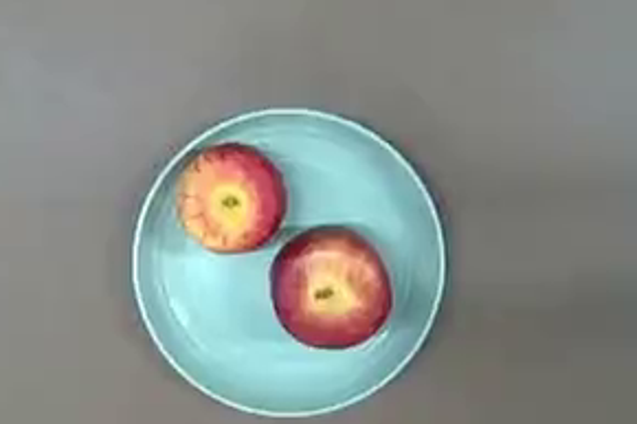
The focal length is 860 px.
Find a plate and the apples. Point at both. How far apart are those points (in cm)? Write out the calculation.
Plate: at (363, 179), depth ≈ 55.2 cm
Apples: at (229, 198), depth ≈ 50.9 cm
Offset in the image plane ≈ 8.8 cm
Depth offset = 55.2 − 50.9 = 4.3 cm
Distance = √(offset in the image plane² + depth offset²) = √(8.8² + 4.3²) = 9.8 cm
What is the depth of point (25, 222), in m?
0.583
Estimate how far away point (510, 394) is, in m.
0.571
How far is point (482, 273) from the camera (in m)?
0.564
